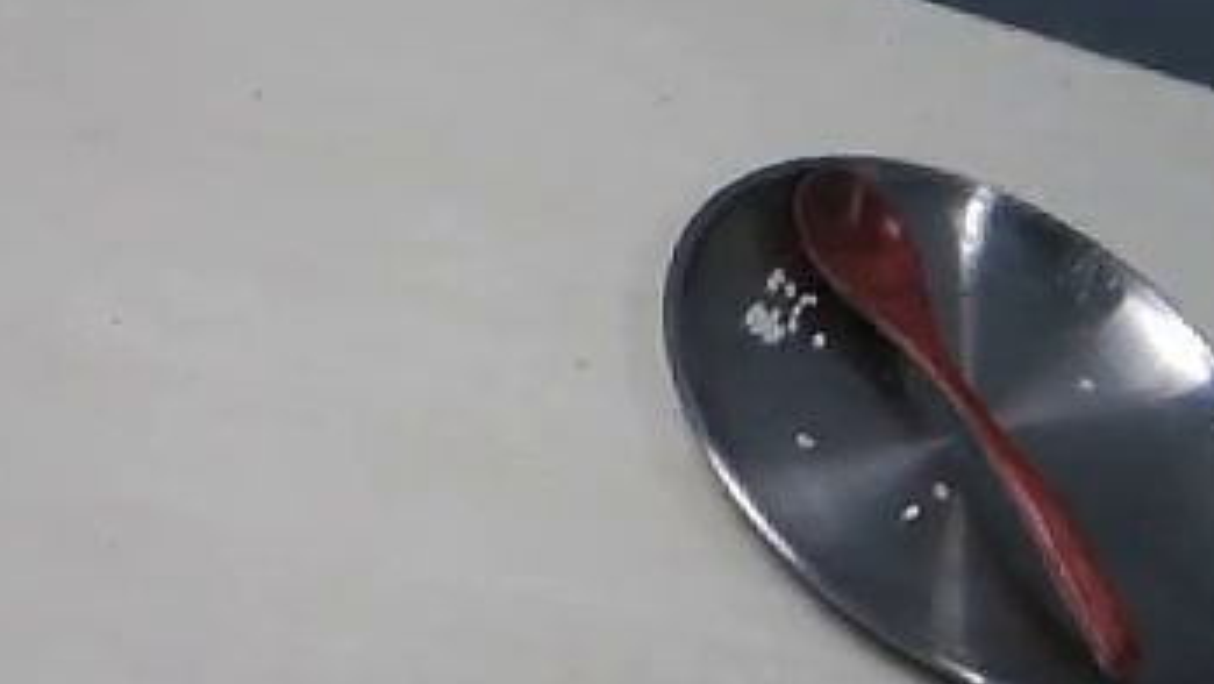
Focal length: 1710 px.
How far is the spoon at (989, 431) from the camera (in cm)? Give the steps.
Actual span ≈ 16.3 cm
Opposite edges: (807, 175), (1135, 635)
Span in the image = sqrt((1135 - 807)^2 + (635 - 175)^2) = 565 px
Distance from the camera = focal length * actual span / span in the image = 1710 * 16.3 / 565 = 49.3 cm
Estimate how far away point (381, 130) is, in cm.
50.0
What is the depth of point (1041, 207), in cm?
54.6
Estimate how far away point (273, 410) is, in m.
0.423
